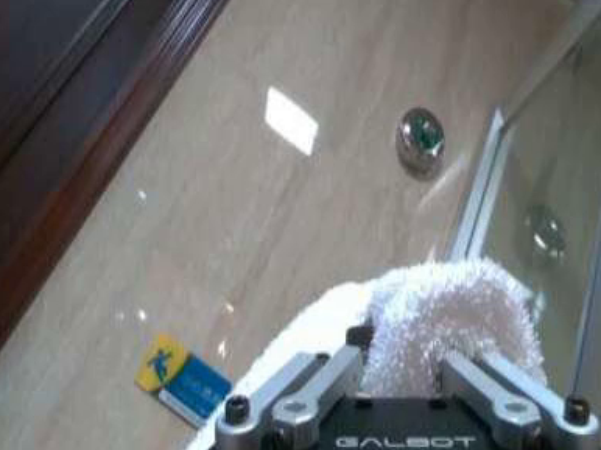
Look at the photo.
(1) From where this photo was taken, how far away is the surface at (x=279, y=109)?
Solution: roughly 84.9 cm
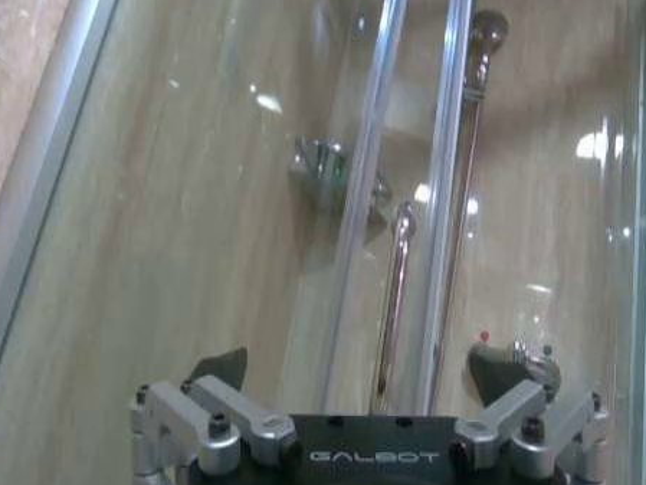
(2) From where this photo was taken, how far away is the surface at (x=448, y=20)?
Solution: roughly 44.8 cm
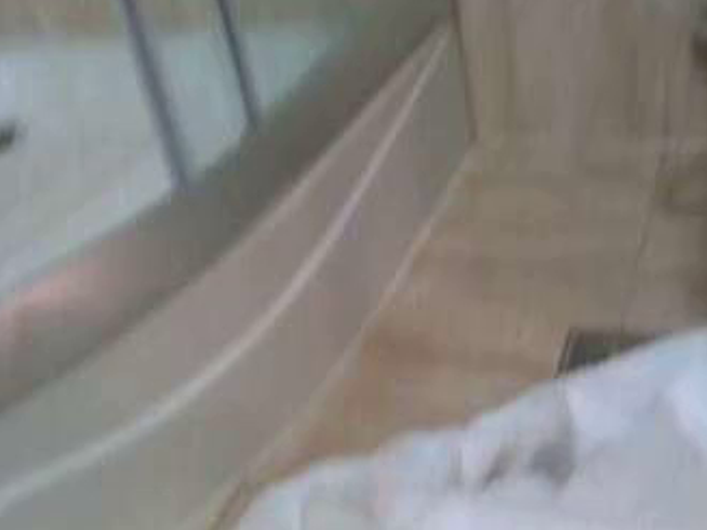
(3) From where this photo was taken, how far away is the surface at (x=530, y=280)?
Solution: roughly 63.6 cm
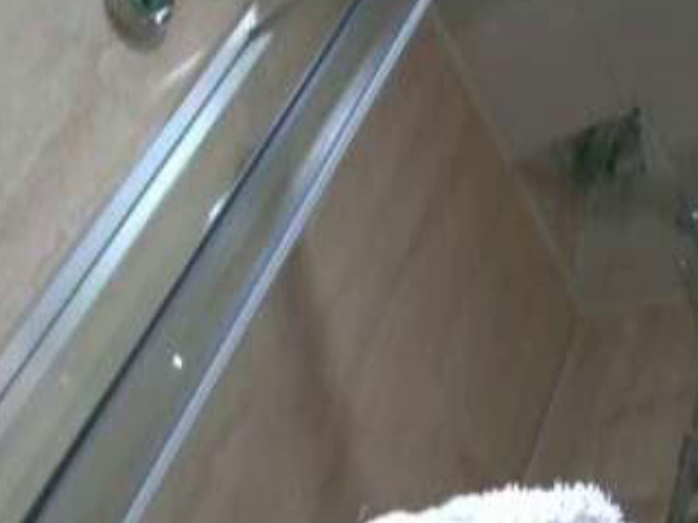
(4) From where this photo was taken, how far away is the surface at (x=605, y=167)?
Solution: roughly 129.6 cm
